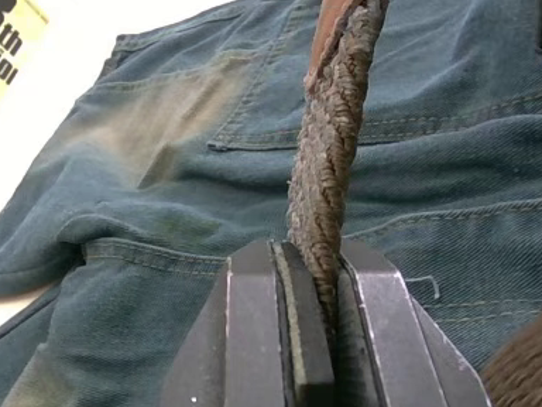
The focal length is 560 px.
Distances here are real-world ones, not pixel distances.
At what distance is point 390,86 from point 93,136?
256mm

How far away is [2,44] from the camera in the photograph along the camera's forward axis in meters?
0.712

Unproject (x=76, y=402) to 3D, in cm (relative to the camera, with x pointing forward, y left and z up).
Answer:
(23.5, 8.6, -8.7)

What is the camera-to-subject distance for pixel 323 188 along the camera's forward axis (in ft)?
0.262

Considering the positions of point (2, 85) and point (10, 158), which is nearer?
point (10, 158)

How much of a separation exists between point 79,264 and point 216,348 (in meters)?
0.274

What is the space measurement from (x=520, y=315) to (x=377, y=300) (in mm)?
122

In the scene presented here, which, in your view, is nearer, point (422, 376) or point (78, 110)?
point (422, 376)

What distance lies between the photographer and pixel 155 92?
428mm

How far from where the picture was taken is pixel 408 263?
203 mm

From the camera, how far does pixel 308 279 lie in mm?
76

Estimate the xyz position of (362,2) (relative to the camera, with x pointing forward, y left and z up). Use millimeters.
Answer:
(99, -16, 35)

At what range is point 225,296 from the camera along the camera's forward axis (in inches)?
2.84

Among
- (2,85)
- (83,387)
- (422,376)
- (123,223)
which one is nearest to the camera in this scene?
(422,376)

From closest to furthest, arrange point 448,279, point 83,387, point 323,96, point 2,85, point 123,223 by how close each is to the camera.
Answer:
point 323,96
point 448,279
point 83,387
point 123,223
point 2,85

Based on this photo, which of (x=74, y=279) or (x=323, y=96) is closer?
(x=323, y=96)

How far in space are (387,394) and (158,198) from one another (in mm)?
270

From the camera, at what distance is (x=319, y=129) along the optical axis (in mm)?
91

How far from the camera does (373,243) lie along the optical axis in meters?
0.217

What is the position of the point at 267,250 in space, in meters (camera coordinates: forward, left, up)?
(0.083, 0.001, -0.007)

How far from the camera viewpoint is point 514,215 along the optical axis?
19.1 centimetres

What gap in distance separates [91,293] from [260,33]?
22.0cm

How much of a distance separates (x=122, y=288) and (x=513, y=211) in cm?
17.8
